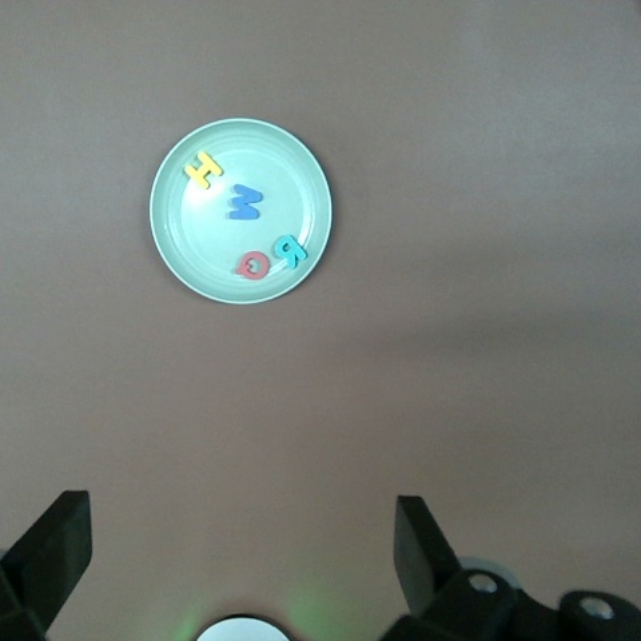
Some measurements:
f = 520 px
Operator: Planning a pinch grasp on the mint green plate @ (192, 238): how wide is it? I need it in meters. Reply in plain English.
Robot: The real width of the mint green plate @ (192, 238) is roughly 0.197 m.
